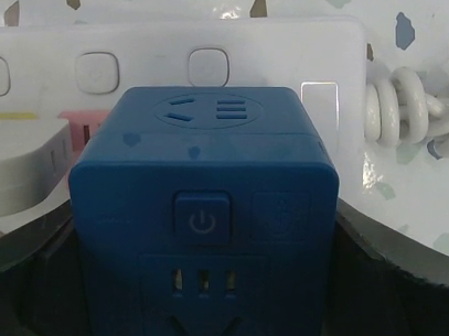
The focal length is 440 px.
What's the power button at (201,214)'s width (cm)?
The power button at (201,214): about 1.2 cm.
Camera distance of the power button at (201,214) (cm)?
Close to 9.3 cm.
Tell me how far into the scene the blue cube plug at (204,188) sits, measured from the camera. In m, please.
Estimated at 0.093 m.
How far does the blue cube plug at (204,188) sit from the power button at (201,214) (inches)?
They're about 0.2 in apart.
